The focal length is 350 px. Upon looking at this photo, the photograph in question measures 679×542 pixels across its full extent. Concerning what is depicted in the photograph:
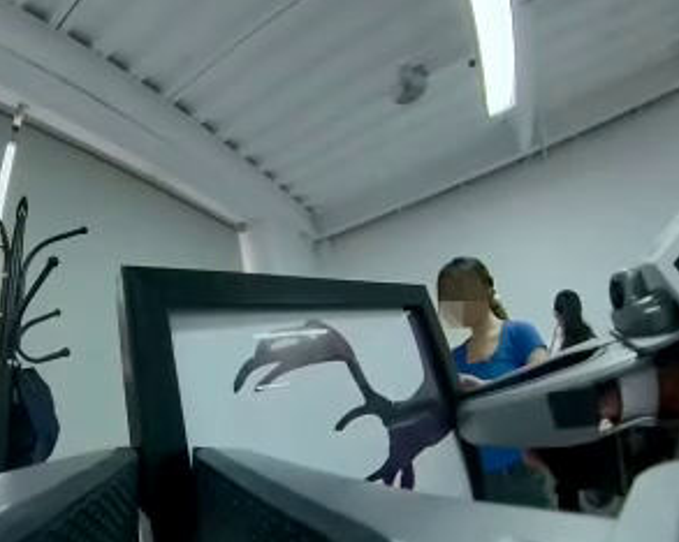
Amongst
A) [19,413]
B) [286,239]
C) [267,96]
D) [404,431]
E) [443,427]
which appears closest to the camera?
[404,431]

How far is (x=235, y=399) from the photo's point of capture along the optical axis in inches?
4.75

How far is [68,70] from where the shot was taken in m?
1.10

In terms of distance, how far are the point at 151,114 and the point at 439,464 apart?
192.7cm

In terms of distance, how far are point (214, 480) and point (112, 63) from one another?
1.93 metres

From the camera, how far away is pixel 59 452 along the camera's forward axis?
2.722 ft

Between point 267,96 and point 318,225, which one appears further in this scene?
point 318,225

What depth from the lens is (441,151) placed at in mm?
2914

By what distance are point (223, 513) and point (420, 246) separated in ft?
10.21

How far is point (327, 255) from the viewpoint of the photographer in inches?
131.85

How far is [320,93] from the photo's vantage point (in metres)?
2.02

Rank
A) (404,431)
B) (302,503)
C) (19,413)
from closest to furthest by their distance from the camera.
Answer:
(302,503)
(404,431)
(19,413)

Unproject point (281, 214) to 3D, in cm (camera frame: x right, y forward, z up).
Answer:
(-42.4, 270.7, 43.9)

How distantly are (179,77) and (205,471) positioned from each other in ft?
6.47

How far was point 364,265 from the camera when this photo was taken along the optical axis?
322.0cm

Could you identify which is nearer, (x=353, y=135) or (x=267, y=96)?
(x=267, y=96)

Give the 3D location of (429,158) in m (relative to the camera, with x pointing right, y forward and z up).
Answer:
(0.753, 2.969, 0.879)

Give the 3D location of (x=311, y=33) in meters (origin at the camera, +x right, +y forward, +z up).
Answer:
(-0.045, 1.631, 1.175)

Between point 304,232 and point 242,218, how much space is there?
746 millimetres

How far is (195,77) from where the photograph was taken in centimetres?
161.2

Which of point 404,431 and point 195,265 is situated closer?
point 404,431

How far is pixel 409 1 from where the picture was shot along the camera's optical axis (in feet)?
5.34

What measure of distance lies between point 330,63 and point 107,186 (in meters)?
1.36
